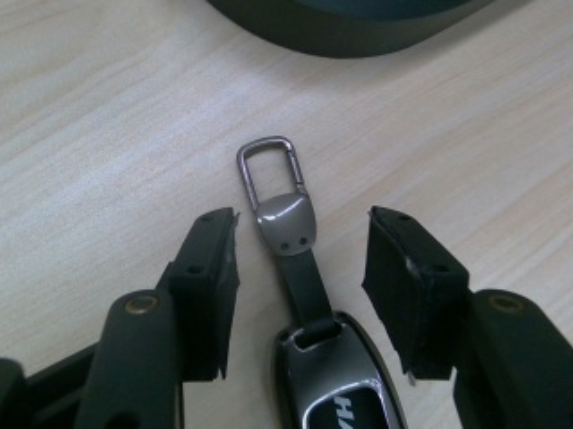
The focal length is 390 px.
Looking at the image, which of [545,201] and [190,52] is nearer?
[190,52]

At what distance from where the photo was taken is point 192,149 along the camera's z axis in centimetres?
13.8

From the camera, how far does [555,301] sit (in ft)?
0.553

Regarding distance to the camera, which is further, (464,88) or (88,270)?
(464,88)

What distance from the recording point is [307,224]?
13.6 centimetres

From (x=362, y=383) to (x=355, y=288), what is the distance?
35mm

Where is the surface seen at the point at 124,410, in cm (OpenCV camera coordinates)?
(-2.0, 2.5, 4.8)

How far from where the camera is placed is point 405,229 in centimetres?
9.0

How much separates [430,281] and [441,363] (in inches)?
0.74

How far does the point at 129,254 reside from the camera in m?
0.132

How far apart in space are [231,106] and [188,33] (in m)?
0.031

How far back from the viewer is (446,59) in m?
0.162

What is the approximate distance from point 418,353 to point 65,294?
0.368 ft

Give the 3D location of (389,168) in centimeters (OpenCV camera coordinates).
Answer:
(4.0, -1.8, 15.4)

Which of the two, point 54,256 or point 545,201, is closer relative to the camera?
point 54,256

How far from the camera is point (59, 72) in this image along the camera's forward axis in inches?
5.08

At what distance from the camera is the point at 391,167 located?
15.5cm
